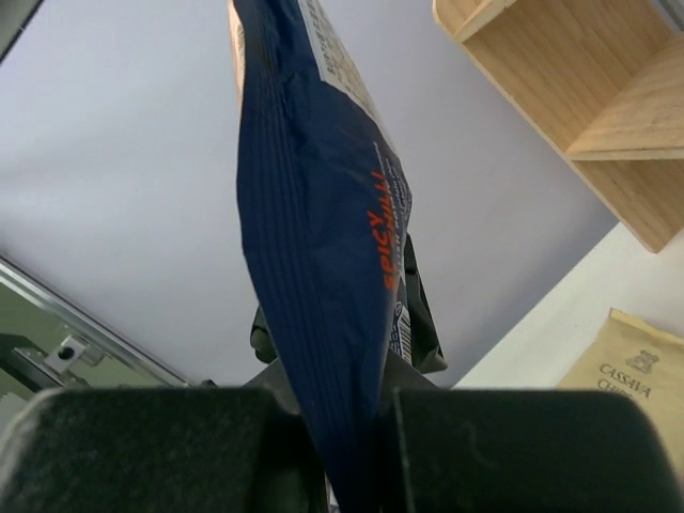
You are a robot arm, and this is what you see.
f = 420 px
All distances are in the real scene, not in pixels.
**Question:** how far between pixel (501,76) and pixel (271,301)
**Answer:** 55.4 cm.

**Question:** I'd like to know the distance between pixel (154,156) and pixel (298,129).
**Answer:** 69.7 cm.

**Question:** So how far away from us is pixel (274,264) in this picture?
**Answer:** 7.0 cm.

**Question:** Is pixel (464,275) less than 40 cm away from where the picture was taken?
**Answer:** No.

